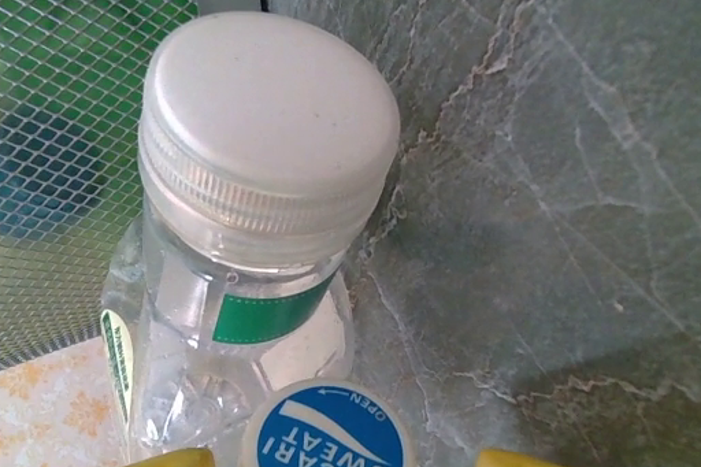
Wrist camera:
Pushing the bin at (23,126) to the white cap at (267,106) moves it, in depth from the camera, closer
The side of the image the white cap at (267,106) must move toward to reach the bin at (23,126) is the left.
